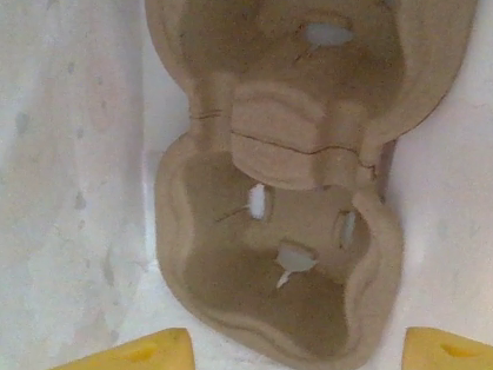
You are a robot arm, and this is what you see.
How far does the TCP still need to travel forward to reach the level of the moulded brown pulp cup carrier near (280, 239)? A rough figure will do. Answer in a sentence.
Measured along the approach axis, the fingertips are short of the moulded brown pulp cup carrier near (280, 239) by 14 cm.
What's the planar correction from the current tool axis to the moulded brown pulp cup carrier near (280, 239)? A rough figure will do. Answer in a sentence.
In gripper coordinates, pointing the fingers straight at the moulded brown pulp cup carrier near (280, 239) calls for a shift of 1 cm left and 6 cm down.
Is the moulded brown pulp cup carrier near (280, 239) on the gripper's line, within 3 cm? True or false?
False.
